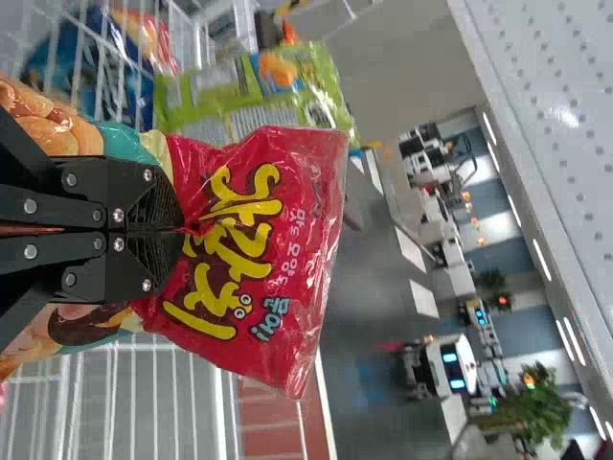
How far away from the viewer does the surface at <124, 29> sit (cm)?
50.1 centimeters.
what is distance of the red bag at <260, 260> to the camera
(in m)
0.179 meters.
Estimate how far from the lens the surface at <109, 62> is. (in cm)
48.2 centimeters.
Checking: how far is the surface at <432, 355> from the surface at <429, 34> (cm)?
318.3 centimeters.
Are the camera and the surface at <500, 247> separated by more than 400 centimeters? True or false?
True.
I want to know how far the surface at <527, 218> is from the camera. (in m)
7.036 meters.
